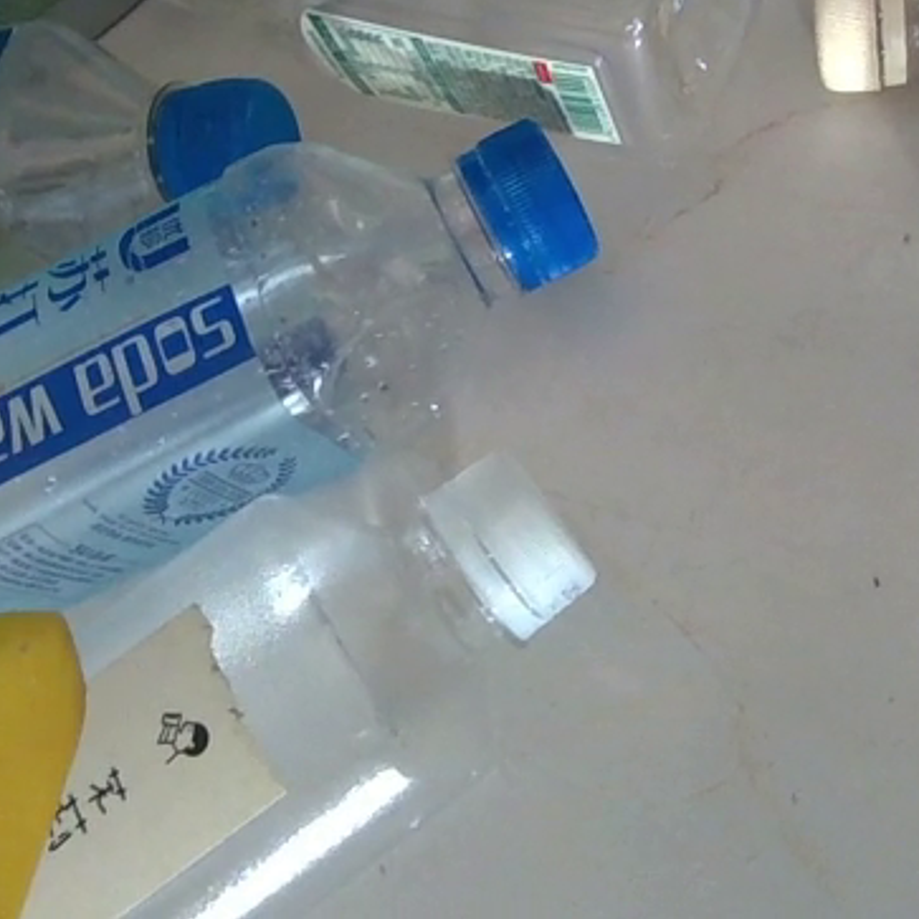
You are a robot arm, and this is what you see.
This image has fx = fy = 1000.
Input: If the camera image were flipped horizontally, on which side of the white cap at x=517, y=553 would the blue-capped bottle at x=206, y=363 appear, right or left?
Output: right
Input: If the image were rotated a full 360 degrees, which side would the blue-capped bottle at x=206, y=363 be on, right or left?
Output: left
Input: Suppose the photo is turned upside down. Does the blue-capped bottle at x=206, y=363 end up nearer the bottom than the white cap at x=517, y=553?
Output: yes
